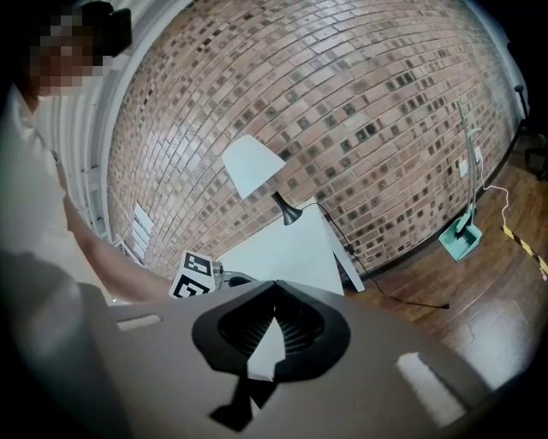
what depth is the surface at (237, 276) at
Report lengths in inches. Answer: 10.8 in.
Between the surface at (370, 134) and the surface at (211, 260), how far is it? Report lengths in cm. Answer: 72.0 cm.
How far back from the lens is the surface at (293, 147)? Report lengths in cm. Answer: 51.4 cm.
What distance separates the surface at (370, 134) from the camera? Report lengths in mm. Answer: 418 mm.
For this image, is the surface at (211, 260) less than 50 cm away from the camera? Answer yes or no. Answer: Yes.
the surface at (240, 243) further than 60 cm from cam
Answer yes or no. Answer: Yes.
